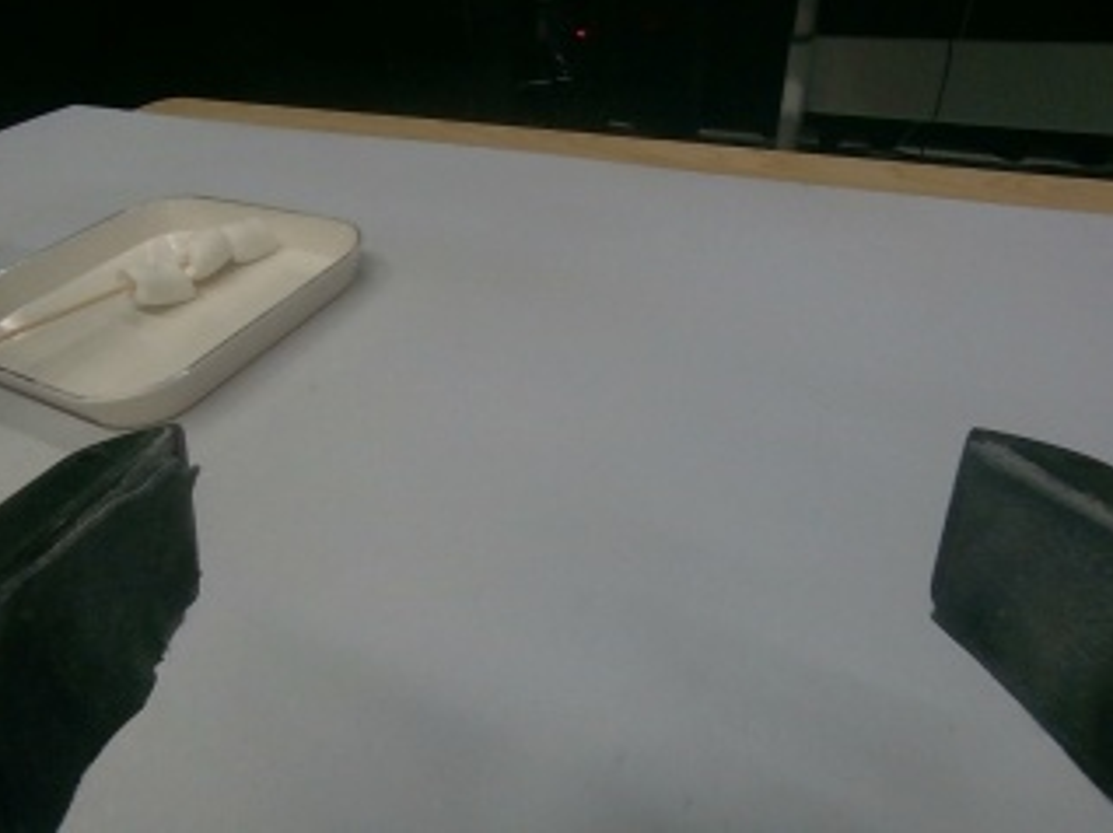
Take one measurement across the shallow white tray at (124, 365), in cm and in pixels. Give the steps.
Actual span: about 15.7 cm
Edge pixels: (2, 384), (339, 220)
Span in pixels = sqrt((339 - 2)^2 + (384 - 220)^2) = 375 px
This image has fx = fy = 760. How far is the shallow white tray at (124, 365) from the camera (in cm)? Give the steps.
Distance from the camera = focal length * actual span / span in pixels = 760 * 15.7 / 375 = 31.8 cm
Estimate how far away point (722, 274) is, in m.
0.323
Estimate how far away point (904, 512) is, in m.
0.211
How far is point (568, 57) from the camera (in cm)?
191.4
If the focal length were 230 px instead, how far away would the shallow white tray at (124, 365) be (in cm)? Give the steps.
Distance from the camera = focal length * actual span / span in pixels = 230 * 15.7 / 375 = 9.6 cm
